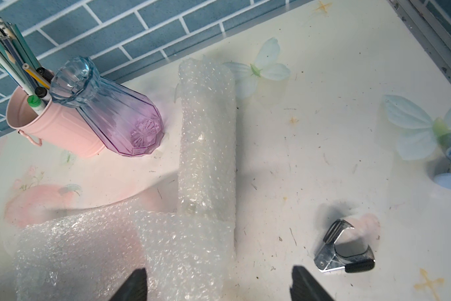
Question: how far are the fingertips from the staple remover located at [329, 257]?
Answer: That's about 7.8 in.

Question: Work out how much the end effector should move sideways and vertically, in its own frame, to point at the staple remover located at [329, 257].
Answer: It's 4.9 in right and 4.5 in down in the gripper's frame.

